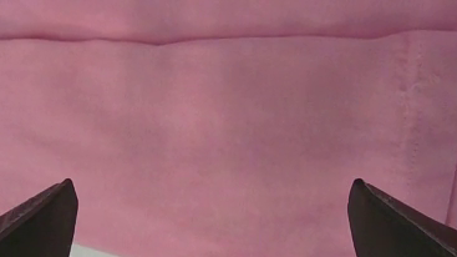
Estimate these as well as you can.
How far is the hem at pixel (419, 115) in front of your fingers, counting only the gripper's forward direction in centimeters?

Around 4.1 centimeters.

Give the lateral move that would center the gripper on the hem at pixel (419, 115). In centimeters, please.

7.8 centimeters to the right.

